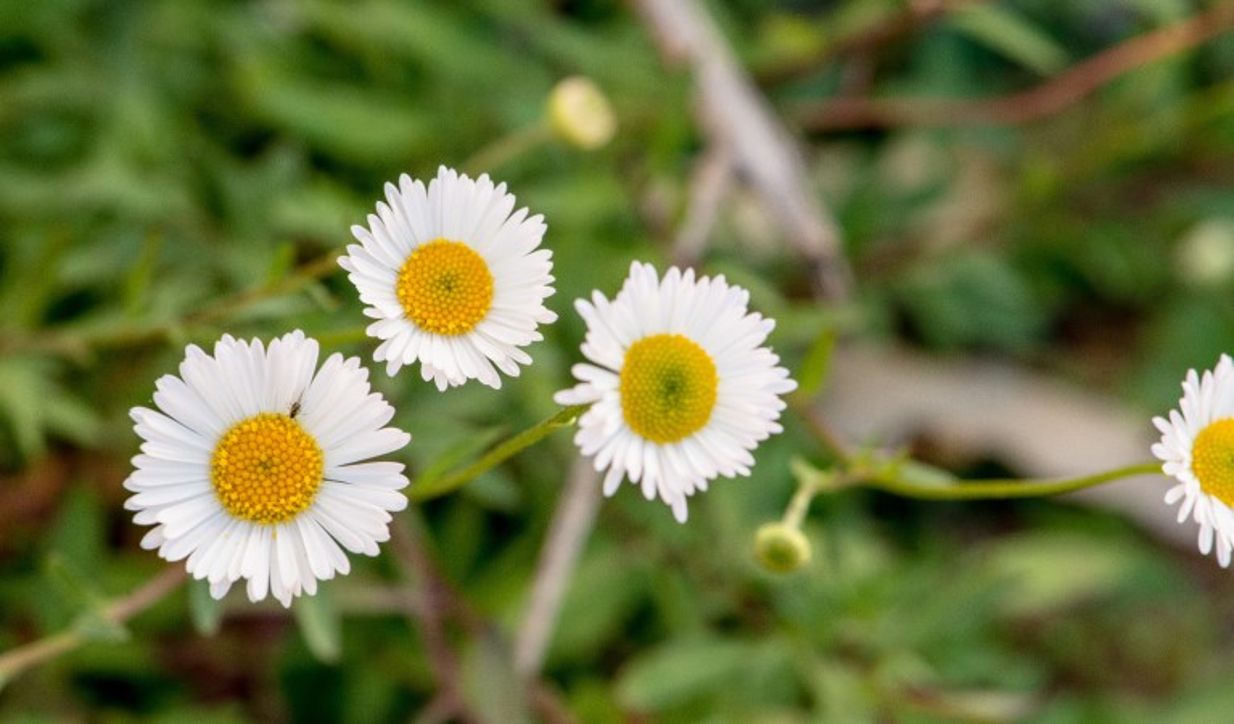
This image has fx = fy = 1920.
Width-wise, the green stem at (999, 485) comes in at 1 millimetre.
Ranking the green stem at (999, 485) and the pale dry stick at (557, 565) by depth, the farther comes out as the pale dry stick.
